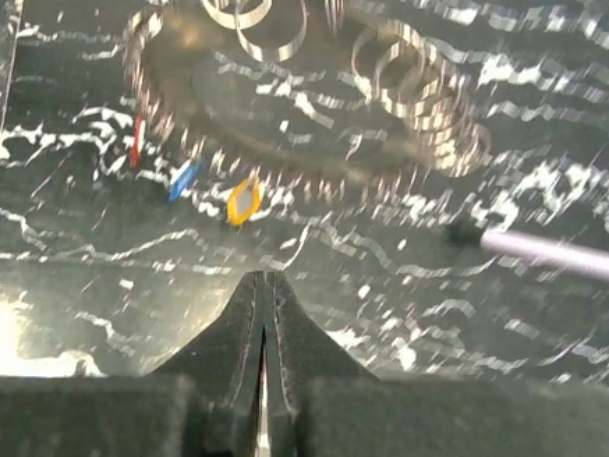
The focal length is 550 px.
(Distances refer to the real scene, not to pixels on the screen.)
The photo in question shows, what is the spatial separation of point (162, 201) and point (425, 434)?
357 mm

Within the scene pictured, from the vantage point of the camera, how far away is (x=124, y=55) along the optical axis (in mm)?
389

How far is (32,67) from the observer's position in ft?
1.202

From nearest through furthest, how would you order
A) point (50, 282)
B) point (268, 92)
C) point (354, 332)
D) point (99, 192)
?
point (50, 282), point (99, 192), point (354, 332), point (268, 92)

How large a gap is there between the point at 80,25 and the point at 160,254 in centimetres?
18.0

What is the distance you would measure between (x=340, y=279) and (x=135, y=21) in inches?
9.64

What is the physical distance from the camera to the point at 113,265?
352 millimetres

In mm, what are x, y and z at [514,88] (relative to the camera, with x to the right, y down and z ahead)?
(186, -124, 491)

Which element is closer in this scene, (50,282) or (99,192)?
(50,282)

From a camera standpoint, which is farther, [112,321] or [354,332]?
[354,332]

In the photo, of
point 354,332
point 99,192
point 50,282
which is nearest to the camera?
point 50,282

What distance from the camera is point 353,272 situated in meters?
0.402

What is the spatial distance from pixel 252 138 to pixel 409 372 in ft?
0.668

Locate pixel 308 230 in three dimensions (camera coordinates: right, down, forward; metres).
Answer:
(0.003, 0.001, 0.399)

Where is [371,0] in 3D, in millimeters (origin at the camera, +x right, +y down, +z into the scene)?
(57, -196, 468)

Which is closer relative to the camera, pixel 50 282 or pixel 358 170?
pixel 50 282

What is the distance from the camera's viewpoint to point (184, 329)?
35.6 centimetres

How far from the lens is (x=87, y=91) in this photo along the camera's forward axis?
374 mm

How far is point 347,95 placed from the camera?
437mm

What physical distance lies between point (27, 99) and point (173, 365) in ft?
1.125

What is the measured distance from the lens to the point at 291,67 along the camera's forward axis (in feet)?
1.405

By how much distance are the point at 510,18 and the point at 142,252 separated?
1.296ft

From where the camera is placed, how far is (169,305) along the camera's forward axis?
0.357 metres
